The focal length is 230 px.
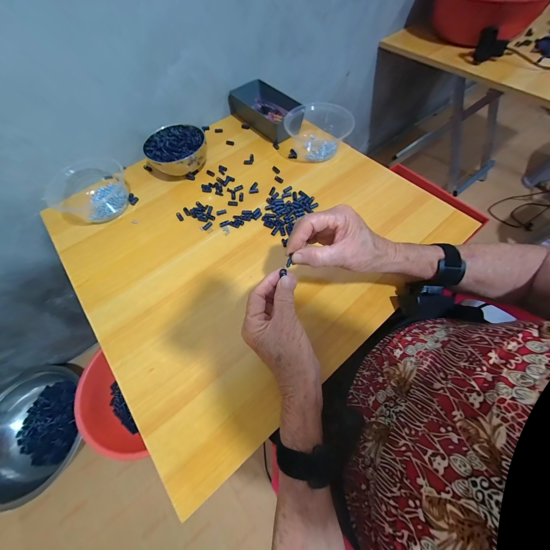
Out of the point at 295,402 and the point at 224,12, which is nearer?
the point at 295,402

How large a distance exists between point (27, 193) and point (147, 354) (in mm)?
391

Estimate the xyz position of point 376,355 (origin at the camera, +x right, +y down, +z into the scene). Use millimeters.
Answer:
(139, 110, 317)

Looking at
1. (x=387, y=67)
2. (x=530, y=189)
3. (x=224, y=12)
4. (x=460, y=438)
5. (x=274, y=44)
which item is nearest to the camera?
(x=460, y=438)

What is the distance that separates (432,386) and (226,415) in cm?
24.3

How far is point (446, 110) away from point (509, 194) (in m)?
0.538

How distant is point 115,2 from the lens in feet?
1.192

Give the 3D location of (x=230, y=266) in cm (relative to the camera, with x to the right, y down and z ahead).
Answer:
(-7.5, -1.4, 39.3)

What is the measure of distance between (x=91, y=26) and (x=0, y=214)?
0.358m

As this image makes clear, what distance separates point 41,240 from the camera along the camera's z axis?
19.87 inches

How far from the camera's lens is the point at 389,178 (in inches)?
18.35

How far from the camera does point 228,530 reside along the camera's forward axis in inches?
23.10

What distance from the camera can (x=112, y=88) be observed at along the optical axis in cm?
43.1

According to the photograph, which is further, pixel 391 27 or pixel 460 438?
pixel 391 27

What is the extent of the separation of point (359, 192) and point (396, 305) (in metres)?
0.237

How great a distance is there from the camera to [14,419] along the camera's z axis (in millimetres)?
683

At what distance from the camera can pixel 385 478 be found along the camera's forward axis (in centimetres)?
22.5

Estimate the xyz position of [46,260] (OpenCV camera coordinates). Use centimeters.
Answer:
(-53.2, -3.3, 54.2)

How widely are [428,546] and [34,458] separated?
3.351ft

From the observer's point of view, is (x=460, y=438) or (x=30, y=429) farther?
(x=30, y=429)

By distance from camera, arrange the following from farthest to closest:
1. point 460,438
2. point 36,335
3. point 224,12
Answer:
point 36,335
point 224,12
point 460,438

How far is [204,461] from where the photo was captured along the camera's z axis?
272 mm

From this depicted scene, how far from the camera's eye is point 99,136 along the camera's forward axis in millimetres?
453
